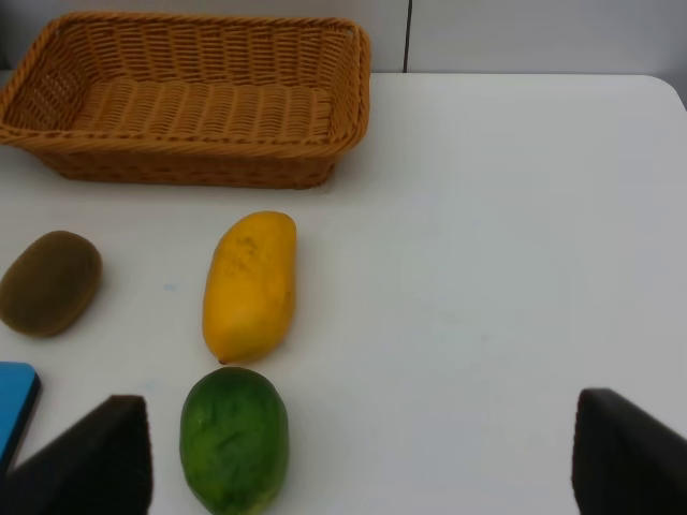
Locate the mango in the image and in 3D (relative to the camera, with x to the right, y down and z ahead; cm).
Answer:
[249,283], at (-5.8, 1.4, 40.6)

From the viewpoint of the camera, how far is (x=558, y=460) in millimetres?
384

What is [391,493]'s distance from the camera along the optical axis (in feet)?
1.220

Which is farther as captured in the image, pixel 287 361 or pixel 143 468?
pixel 287 361

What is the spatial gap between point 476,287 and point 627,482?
0.372 metres

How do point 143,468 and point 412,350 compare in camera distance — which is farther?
point 412,350

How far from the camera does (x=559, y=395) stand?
411 mm

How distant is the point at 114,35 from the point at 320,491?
43.7 centimetres

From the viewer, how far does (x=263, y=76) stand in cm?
60.8

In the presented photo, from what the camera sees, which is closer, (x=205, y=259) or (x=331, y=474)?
(x=331, y=474)

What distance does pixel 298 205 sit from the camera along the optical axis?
0.519 m

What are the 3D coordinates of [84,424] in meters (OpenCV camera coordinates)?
(-0.041, 0.026, 0.103)

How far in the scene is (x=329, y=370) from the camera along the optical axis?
0.422 m

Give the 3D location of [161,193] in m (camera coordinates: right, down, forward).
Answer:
(-0.146, -0.055, 0.527)

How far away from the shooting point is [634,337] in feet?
1.440

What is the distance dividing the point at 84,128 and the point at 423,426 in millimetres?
394

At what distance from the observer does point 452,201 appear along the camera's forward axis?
52.2 centimetres

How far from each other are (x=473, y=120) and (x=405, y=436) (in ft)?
1.032
